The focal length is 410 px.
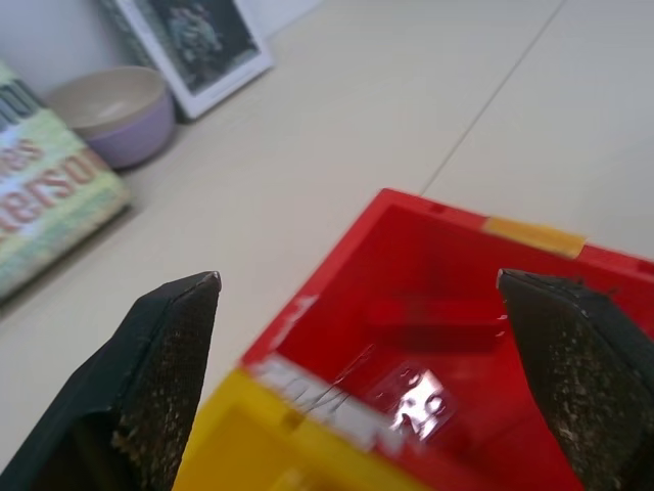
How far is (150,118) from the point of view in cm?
40.6

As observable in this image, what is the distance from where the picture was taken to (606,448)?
0.065 m

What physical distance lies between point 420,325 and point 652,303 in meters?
0.094

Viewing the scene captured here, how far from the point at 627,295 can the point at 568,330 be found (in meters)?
0.110

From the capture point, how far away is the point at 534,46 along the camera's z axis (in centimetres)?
44.6

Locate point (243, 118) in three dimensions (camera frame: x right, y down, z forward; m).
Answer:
(-0.097, -0.151, 0.468)

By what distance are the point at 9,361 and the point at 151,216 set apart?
0.157 meters

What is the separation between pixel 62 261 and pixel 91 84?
0.727 feet

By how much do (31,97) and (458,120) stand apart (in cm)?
37.8

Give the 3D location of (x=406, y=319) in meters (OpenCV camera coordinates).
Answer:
(0.040, 0.037, 0.203)

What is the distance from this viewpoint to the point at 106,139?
388mm

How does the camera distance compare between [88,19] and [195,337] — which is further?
[88,19]

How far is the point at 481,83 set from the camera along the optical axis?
1.363 feet

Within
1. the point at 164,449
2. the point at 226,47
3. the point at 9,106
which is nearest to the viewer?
the point at 164,449

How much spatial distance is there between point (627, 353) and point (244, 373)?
12.4 cm

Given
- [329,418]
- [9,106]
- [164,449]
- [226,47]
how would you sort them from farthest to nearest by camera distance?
[226,47] → [9,106] → [329,418] → [164,449]

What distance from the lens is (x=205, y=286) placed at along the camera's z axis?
91mm

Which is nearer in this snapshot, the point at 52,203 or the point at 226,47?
the point at 52,203

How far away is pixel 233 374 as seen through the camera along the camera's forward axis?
153mm

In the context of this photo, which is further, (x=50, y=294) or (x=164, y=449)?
(x=50, y=294)

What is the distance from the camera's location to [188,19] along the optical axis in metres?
0.457

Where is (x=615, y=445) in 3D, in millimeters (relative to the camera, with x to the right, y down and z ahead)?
(46, 32, 63)

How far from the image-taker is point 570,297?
75mm
